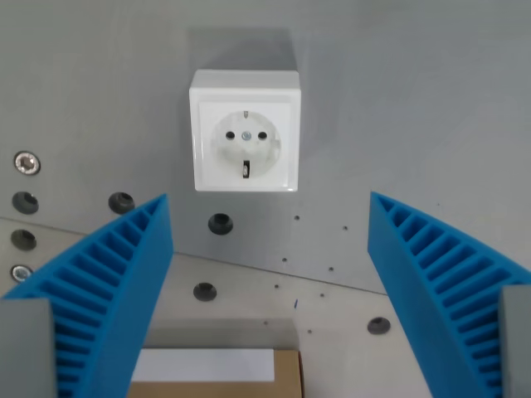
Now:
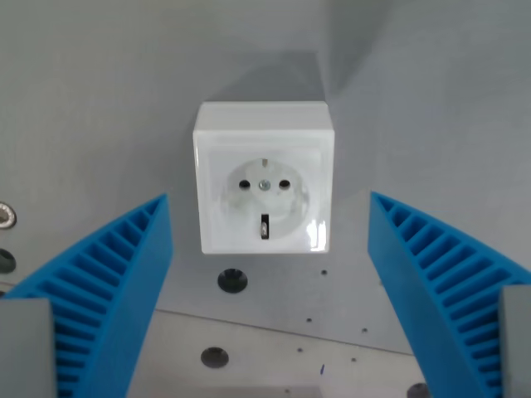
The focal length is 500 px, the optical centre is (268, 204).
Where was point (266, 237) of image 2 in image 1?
[247, 176]
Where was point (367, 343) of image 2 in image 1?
[334, 281]
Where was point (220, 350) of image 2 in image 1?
[209, 286]
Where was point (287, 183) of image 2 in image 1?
[264, 135]
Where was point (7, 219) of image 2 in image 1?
[32, 166]
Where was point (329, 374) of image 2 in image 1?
[302, 308]
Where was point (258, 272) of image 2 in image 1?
[242, 215]
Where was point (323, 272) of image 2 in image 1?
[296, 217]
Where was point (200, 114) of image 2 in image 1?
[195, 76]
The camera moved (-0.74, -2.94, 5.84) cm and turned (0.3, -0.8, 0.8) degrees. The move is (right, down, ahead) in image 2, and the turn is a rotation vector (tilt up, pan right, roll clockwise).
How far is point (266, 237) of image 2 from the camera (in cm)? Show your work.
Same point in image 1: (247, 176)
Lens distortion: small
With the camera's turn undone = (247, 176) rotated by (-0.3, 0.8, -0.8) degrees = (254, 179)
Shift in y = 179 - 237 = -58 px
Pixels from centre = 179 - 204 = -25 px
Depth = (focal length × move down - pixels from centre × move ahead) / shift = (500 × (-2.94) - (-25) × 5.84) / (-58) = (-1470 - (-146)) / (-58) = -1324 / (-58) = 22.8 cm
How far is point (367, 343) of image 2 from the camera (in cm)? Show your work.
Same point in image 1: (334, 281)
Lens distortion: small
With the camera's turn undone = (334, 281) rotated by (-0.3, 0.8, -0.8) degrees = (342, 283)
Shift in y = 283 - 343 = -60 px
Pixels from centre = 283 - 204 = 79 px
Depth = (focal length × move down - pixels from centre × move ahead) / shift = (500 × (-2.94) - 79 × 5.84) / (-60) = (-1470 - 461.36) / (-60) = -1931.36 / (-60) = 32.2 cm
